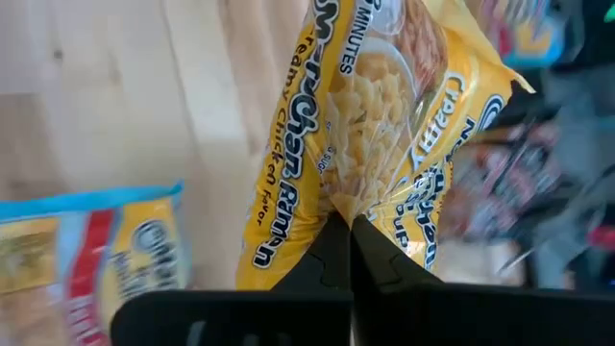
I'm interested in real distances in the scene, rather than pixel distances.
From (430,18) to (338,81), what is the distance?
0.040m

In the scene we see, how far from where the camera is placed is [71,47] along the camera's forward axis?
0.215m

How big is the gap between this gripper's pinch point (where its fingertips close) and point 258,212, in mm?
32

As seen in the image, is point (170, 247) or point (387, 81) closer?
point (387, 81)

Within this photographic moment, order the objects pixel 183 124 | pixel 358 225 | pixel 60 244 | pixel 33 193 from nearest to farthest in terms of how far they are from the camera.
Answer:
1. pixel 358 225
2. pixel 60 244
3. pixel 33 193
4. pixel 183 124

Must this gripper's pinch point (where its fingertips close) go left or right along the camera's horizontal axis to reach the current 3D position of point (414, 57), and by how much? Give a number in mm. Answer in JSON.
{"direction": "right", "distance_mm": 22}

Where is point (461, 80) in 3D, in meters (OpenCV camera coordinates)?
(0.053, -0.034, 0.111)

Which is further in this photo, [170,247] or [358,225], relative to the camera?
[170,247]

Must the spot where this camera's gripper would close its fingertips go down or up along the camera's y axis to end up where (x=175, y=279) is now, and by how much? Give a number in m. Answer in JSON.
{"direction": "down", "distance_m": 0.052}

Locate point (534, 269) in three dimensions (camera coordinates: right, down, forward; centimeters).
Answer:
(34.1, 14.8, 47.6)

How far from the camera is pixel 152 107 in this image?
24.1 centimetres

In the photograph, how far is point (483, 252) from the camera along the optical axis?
441mm

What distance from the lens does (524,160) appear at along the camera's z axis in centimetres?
40.1

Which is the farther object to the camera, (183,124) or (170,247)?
(183,124)

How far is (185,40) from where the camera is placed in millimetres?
255

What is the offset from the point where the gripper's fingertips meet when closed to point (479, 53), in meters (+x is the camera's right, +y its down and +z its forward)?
(0.051, -0.064, 0.006)

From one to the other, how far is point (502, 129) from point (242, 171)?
0.320 meters

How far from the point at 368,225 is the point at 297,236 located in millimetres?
26

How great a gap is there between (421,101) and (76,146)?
23.2 cm

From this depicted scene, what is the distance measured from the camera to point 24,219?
0.577ft

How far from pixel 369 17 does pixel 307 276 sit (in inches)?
3.10

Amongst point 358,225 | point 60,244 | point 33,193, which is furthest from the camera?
point 33,193

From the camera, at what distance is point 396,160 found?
104mm

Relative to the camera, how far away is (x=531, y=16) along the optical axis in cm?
38.5

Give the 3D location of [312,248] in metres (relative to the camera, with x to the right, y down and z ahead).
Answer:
(-0.001, 0.018, 0.076)

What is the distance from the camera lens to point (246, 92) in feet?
0.925

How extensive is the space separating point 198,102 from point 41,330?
184mm
